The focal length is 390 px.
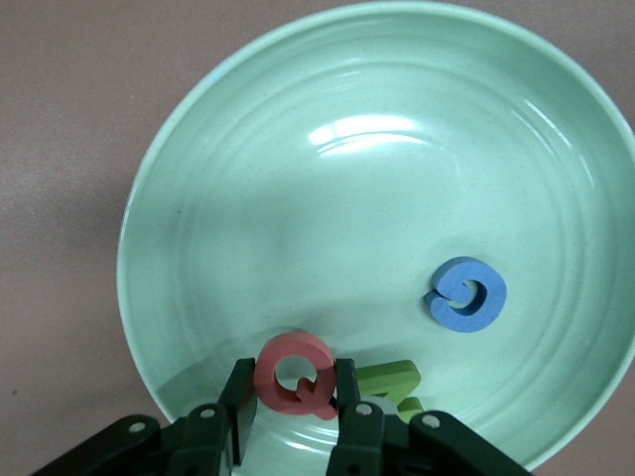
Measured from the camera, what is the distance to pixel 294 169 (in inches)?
5.96

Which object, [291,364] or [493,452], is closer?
[493,452]

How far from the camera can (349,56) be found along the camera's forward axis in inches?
5.31

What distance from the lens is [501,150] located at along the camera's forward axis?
0.493 ft

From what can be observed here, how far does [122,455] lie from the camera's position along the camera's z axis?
98 millimetres

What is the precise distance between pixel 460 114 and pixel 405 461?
12.1 cm

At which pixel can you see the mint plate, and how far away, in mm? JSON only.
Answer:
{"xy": [378, 198], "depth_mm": 155}

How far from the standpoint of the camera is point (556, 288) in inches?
6.38

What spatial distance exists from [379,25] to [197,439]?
0.445ft

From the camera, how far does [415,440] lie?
106 millimetres

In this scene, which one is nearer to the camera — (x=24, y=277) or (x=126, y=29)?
(x=126, y=29)

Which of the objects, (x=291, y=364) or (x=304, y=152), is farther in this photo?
(x=291, y=364)

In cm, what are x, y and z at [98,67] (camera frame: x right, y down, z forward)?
(-8.4, -6.5, 14.5)

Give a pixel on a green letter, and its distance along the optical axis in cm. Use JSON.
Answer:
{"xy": [390, 379], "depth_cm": 16.7}

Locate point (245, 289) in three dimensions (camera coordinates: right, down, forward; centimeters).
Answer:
(-3.1, 2.1, 16.2)

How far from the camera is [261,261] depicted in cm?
16.0

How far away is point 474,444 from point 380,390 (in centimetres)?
7.3

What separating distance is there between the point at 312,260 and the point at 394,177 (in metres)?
0.05

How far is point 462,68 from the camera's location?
0.14 m
